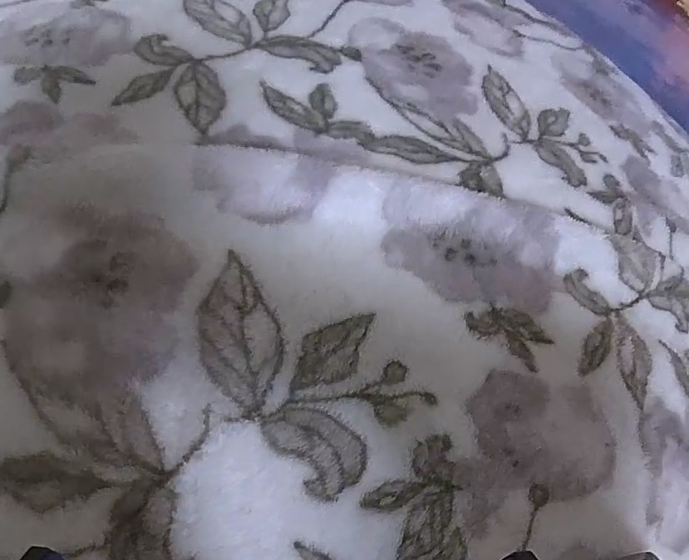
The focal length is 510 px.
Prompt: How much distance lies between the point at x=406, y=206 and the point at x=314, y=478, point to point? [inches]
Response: 3.9

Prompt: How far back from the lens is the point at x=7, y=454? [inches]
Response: 4.6

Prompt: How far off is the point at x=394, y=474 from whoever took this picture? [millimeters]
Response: 147

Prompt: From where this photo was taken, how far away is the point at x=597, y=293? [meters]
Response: 0.202

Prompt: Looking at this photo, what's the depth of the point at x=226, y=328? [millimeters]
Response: 152

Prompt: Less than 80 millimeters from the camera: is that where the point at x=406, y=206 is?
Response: nope

